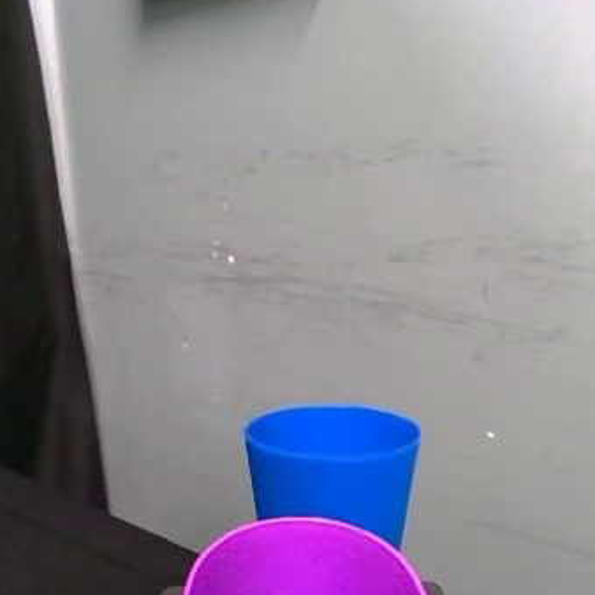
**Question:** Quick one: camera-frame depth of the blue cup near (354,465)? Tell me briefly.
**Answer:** The depth is 0.221 metres.

